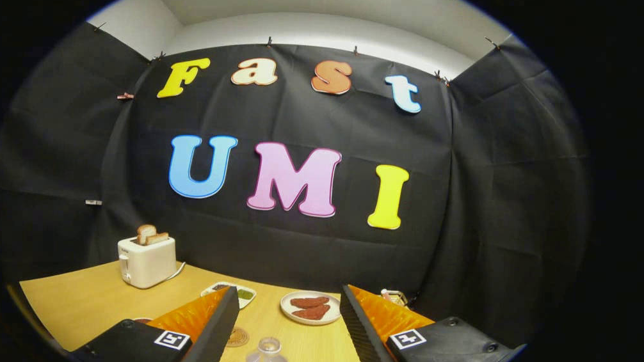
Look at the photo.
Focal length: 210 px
[request] Is the white plate near (310, 308) in excess of 40 inches from the lens? Reply YES or NO. If something is missing from the image, reply "none".
[reply] NO
[request] Quick one: the round coaster nearer the lens than the spot at pixel (175, 207)? Reply YES or NO. If something is missing from the image, reply "none".
[reply] YES
